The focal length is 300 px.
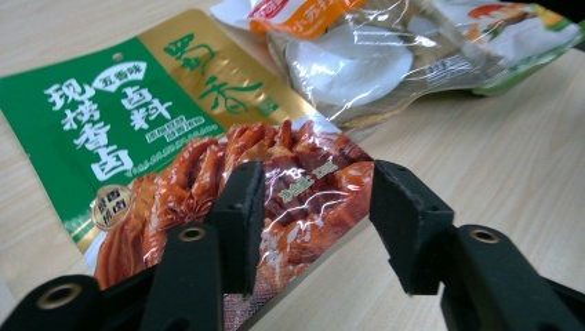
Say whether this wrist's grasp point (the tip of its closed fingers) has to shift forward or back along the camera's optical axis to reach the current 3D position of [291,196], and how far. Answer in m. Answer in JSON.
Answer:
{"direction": "forward", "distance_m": 0.056}

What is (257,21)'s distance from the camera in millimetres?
251

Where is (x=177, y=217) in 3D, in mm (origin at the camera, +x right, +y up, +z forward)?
(-62, -28, 160)

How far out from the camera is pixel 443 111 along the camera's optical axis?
9.22 inches

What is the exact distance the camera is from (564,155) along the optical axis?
0.21 meters

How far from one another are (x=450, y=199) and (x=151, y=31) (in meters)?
0.27

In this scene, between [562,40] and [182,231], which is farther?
[562,40]

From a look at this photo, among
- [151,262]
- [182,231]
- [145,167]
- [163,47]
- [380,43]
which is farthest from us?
[163,47]

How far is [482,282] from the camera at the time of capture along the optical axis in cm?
5.5

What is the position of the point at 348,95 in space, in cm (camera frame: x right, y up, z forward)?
(3.7, 4.7, 20.1)

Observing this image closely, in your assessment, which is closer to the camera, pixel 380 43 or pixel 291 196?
pixel 291 196

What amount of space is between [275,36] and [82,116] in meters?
0.15

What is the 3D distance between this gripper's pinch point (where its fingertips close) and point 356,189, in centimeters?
6.9

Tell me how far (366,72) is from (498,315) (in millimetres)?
181

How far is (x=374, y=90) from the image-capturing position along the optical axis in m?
0.20

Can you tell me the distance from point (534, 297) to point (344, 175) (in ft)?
0.43

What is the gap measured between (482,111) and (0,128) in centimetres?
35.2

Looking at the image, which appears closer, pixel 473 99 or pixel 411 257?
pixel 411 257

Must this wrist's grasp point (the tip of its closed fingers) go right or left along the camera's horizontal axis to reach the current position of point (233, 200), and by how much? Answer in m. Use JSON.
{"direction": "left", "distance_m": 0.025}

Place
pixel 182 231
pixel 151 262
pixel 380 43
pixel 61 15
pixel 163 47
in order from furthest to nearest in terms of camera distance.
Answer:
pixel 61 15 > pixel 163 47 > pixel 380 43 > pixel 151 262 > pixel 182 231

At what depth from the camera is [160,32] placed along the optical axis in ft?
0.82

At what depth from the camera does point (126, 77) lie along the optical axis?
22.5cm

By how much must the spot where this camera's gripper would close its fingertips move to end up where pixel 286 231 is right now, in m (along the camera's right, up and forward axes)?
(-0.013, -0.028, 0.047)

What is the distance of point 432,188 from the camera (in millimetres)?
193

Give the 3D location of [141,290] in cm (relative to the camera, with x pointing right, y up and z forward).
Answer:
(-3.3, -2.7, 6.6)

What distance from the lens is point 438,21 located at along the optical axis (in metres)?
0.23
